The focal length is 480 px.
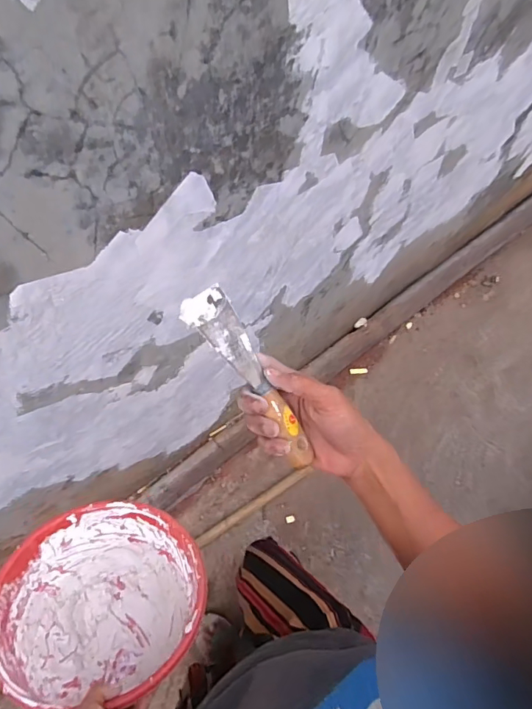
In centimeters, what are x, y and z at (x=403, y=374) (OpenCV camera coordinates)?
(45.2, 7.0, 160.0)

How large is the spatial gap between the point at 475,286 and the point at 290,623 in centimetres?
149.5

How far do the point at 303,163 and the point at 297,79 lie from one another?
0.462ft

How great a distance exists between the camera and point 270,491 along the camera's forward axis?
1.391 meters

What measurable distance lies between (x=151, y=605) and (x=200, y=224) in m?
0.533

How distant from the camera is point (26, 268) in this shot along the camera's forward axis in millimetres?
502

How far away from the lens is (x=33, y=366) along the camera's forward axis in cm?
62.5

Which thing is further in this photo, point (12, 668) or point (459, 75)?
point (459, 75)

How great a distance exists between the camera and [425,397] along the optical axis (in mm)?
1570

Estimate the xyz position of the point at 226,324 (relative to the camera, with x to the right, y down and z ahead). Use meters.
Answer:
(-0.033, -0.024, 0.397)

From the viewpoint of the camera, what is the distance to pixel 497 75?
3.064ft

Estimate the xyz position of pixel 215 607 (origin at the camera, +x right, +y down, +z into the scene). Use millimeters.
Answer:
(-134, 674, 1246)

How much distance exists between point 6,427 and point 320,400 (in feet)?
1.704

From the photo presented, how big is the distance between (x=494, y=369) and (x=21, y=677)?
1577 millimetres

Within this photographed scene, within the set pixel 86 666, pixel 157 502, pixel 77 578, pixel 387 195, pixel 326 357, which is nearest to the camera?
pixel 86 666

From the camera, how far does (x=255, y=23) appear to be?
1.581ft

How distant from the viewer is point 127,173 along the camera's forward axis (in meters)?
0.507

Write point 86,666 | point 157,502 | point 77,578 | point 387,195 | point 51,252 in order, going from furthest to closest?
point 157,502, point 387,195, point 77,578, point 86,666, point 51,252

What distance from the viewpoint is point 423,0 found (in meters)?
0.631

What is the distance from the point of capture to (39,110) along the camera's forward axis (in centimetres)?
39.8

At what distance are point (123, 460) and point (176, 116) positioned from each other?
78.2 cm

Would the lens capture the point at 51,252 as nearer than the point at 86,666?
Yes
